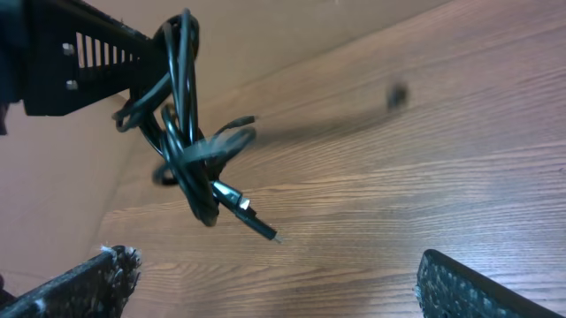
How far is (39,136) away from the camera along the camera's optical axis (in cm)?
86.7

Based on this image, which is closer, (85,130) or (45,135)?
(45,135)

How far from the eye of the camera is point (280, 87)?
0.773 metres

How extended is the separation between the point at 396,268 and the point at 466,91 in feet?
1.040

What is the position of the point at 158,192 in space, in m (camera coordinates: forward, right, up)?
(0.848, -0.360, -0.102)

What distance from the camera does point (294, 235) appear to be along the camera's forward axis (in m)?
0.520

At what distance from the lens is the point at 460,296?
75 millimetres

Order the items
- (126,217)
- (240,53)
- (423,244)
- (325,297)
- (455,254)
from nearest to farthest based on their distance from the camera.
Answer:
(455,254), (423,244), (325,297), (240,53), (126,217)

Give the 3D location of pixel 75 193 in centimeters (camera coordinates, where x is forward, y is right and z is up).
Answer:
(92.8, -66.8, -11.8)

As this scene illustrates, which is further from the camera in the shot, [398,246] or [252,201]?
[252,201]

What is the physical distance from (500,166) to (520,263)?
131mm

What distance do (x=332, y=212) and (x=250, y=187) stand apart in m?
0.214

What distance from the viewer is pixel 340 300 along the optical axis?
1.382 ft

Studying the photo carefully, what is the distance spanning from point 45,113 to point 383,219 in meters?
0.428

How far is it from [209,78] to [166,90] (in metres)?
0.784

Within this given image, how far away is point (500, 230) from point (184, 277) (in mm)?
575

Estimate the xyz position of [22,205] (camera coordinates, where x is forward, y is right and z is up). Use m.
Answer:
(0.810, -0.735, -0.136)

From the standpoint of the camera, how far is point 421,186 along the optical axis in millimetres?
441

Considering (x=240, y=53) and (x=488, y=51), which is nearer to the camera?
(x=488, y=51)

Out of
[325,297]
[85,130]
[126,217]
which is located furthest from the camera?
[85,130]

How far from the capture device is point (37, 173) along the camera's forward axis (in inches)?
33.54

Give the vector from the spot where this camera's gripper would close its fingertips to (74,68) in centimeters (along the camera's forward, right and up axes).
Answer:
(7.1, -11.9, 8.7)

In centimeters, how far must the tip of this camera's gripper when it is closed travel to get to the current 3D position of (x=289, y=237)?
44.4

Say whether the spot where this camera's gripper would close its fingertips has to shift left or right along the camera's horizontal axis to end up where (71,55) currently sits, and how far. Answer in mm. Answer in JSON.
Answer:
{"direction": "left", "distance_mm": 118}

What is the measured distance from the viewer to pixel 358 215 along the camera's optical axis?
1.551ft

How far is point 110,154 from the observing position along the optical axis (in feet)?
3.428

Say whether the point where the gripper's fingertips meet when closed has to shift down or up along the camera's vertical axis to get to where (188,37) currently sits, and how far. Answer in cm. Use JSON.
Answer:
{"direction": "up", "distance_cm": 9.9}
